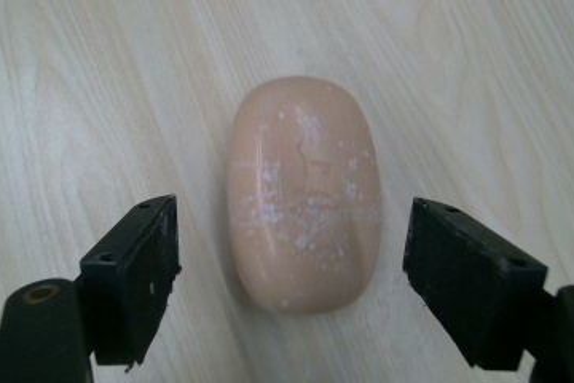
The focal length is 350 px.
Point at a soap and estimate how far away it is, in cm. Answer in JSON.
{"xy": [305, 193], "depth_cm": 12.4}
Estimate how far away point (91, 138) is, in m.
0.15
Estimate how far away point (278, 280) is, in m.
0.12
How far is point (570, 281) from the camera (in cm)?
15.8
